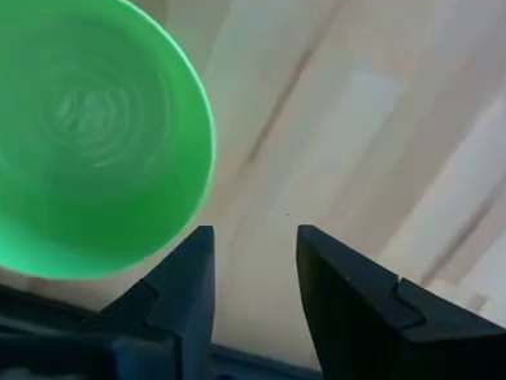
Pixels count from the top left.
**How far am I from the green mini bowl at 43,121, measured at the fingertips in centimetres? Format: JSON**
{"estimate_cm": 13.1}

